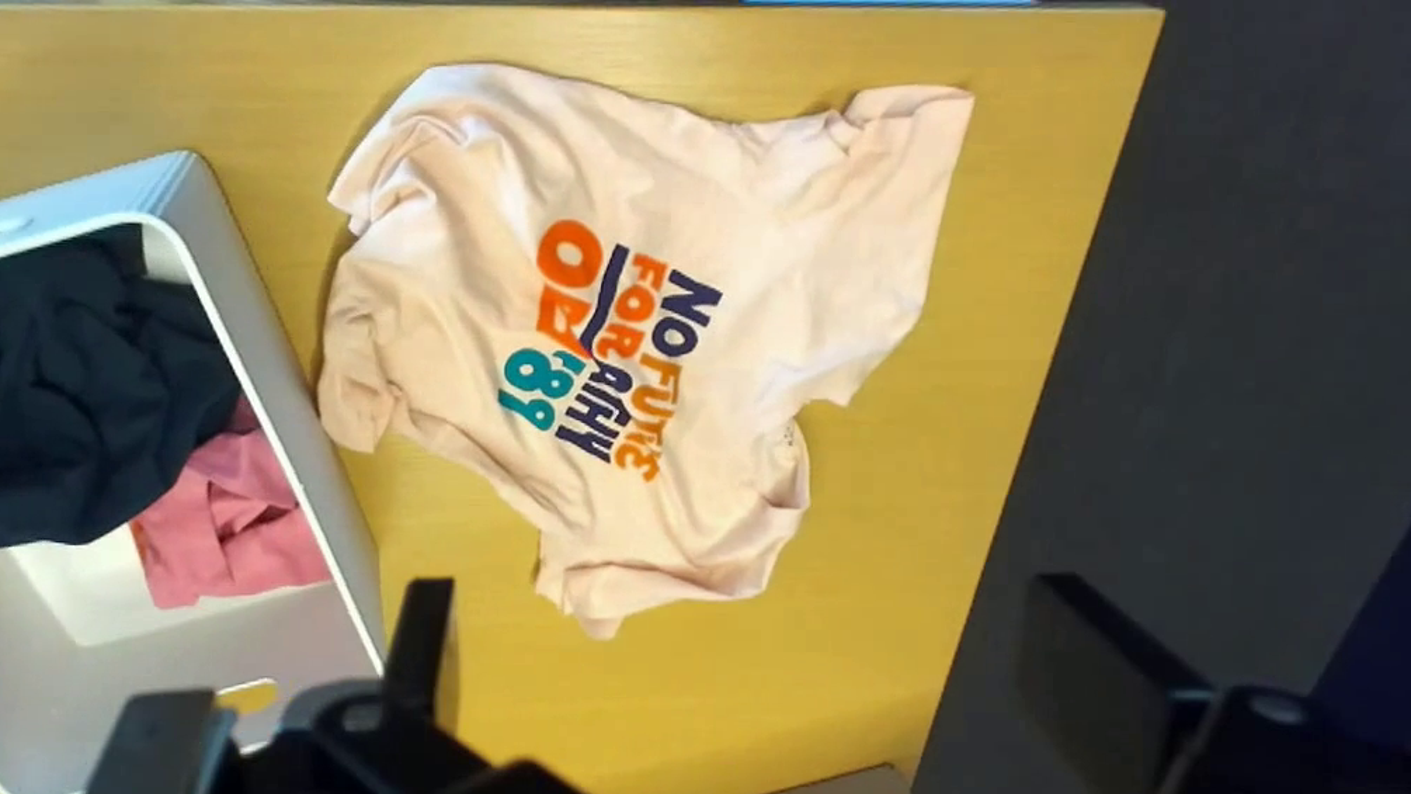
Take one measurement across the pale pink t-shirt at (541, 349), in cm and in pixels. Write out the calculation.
True size ≈ 41.1 cm
Endpoints: (324, 339), (874, 366)
Size in pixels = √((874 - 324)² + (366 - 339)²) = 551 px
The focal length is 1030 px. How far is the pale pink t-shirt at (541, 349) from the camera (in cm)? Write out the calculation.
Distance = focal length · true size / size in pixels = 1030 · 41.1 / 551 = 76.8 cm
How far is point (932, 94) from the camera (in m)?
0.69
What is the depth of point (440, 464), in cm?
80.6
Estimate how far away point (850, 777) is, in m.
1.07
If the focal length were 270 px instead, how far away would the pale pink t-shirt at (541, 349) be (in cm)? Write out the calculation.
Distance = focal length · true size / size in pixels = 270 · 41.1 / 551 = 20.1 cm
